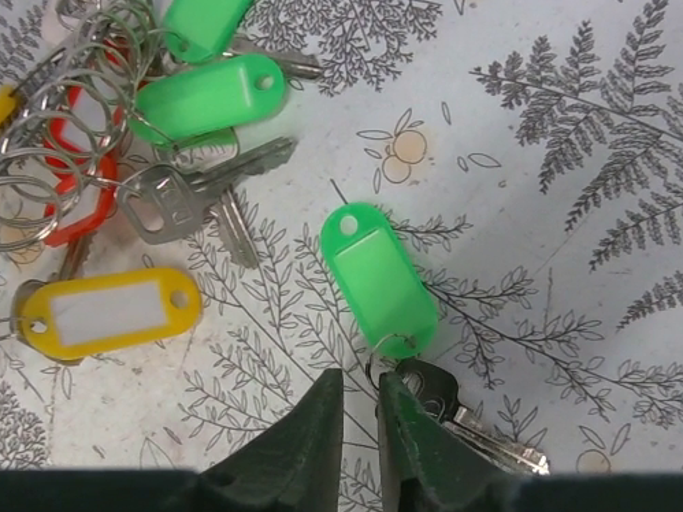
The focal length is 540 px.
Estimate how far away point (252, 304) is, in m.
0.17
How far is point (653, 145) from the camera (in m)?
0.14
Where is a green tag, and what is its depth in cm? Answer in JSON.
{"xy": [234, 92], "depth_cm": 15.9}
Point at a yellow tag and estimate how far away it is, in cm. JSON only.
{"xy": [73, 319], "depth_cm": 14.6}
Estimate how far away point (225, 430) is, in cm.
17.0
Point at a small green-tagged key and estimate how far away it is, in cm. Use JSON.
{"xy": [386, 295], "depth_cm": 15.5}
